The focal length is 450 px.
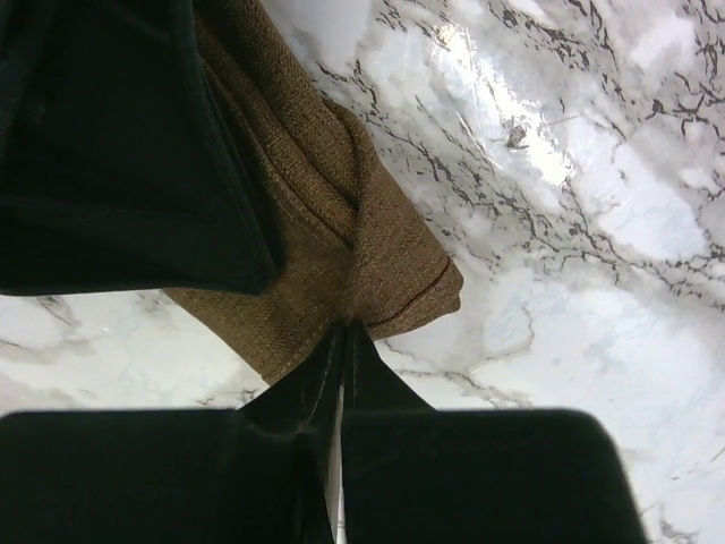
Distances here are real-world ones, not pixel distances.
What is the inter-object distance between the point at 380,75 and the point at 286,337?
0.313 feet

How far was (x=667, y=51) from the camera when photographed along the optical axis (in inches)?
4.98

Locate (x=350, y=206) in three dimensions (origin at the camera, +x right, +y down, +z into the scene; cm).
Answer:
(-0.5, -2.1, 14.2)

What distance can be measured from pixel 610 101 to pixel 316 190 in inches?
3.67

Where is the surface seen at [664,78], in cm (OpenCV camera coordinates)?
(8.9, -5.8, 13.0)

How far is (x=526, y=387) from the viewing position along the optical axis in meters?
0.195

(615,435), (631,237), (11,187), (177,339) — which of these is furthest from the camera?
(615,435)

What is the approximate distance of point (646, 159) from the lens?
14.2 centimetres

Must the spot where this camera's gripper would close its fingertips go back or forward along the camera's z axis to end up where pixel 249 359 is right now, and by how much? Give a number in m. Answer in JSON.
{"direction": "forward", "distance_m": 0.025}

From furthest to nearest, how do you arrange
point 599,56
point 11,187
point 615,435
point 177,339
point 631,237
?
point 615,435 → point 177,339 → point 631,237 → point 599,56 → point 11,187

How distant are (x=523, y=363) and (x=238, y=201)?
0.136 meters

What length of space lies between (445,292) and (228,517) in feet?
0.421

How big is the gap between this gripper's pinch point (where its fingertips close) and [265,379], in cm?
5.0

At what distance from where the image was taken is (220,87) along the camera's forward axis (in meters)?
0.125

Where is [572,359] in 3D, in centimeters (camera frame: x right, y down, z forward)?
(8.8, 3.6, 18.7)

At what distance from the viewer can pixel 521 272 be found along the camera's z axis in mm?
165

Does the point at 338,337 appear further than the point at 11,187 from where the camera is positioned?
Yes

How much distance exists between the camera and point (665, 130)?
138 millimetres

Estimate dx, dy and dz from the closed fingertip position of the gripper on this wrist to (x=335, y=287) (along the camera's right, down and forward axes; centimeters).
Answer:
(-0.4, -1.5, 0.7)

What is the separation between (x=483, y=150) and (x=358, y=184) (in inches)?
1.62

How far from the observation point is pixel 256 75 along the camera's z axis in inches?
4.93

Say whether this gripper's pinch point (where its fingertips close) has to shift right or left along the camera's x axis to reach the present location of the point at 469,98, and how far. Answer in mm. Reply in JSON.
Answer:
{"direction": "right", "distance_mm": 37}

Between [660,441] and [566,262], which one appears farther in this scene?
[660,441]

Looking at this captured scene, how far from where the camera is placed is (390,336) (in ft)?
0.544

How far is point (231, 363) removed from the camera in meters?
0.187

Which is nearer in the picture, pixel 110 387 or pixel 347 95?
pixel 347 95

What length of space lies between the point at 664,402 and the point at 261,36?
0.726 feet
